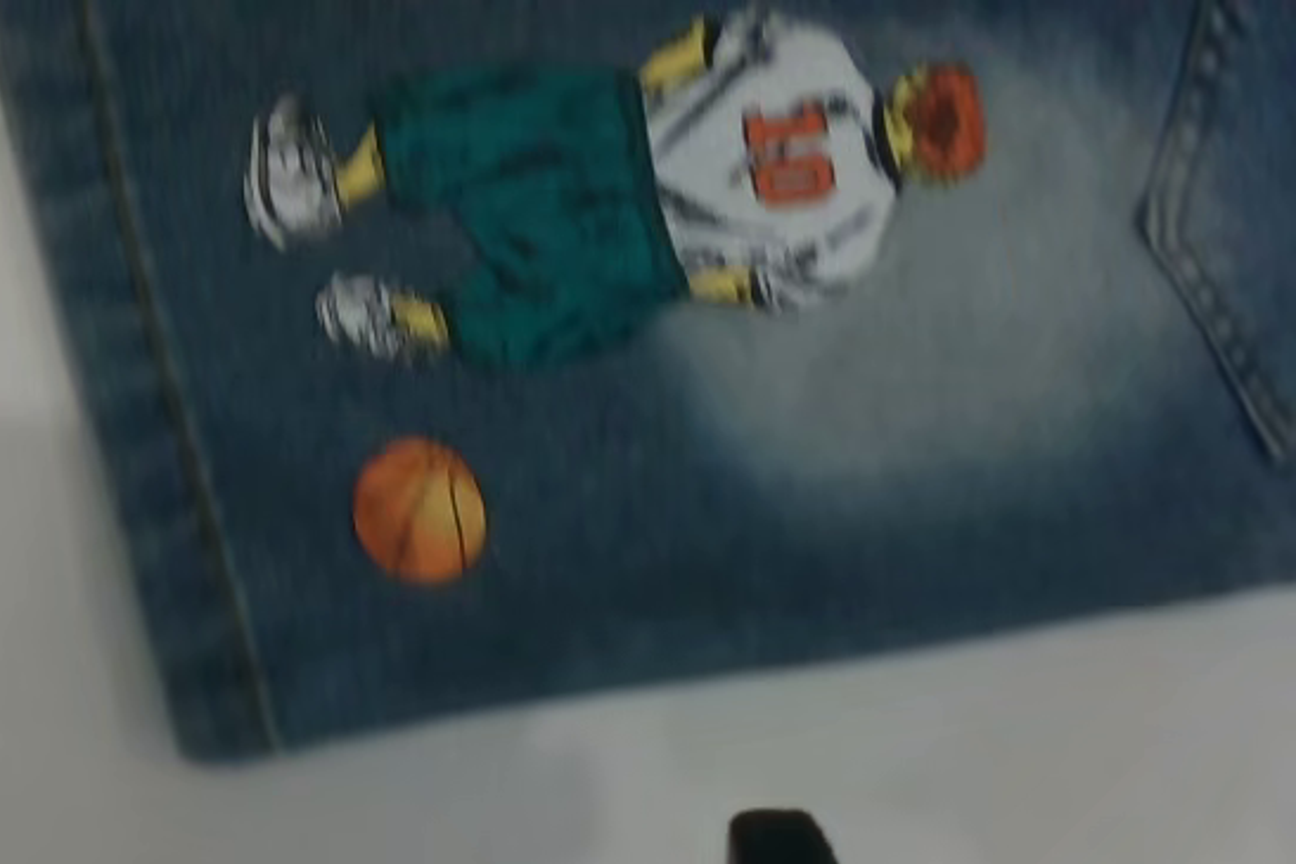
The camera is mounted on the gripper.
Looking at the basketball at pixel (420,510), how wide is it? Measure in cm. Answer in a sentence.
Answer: Measured across, the basketball at pixel (420,510) comes to 2.4 cm.
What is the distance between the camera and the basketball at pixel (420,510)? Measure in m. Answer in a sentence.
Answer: The estimated depth of the basketball at pixel (420,510) from the camera is 0.268 m.
